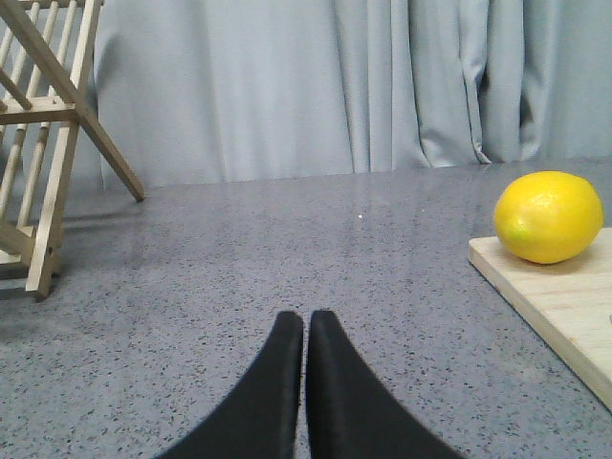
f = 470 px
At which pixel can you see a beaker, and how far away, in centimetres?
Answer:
I'd need a view that shows the beaker, and this one doesn't.
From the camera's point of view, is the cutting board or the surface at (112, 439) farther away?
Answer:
The cutting board is the farther one.
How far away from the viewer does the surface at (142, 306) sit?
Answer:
36.2 cm or so.
